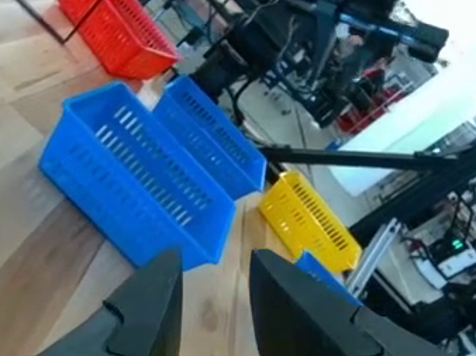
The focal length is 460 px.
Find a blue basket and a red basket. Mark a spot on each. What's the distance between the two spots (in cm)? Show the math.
Blue basket: pixel (114, 161), depth ≈ 31.2 cm
Red basket: pixel (130, 45), depth ≈ 54.5 cm
Difference across the image ≈ 15.5 cm
Depth difference = 54.5 - 31.2 = 23.3 cm
Distance = √(difference across the image² + depth difference²) = √(15.5² + 23.3²) = 28.0 cm
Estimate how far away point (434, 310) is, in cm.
84.5
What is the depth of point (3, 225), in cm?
28.0
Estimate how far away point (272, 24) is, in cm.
65.4
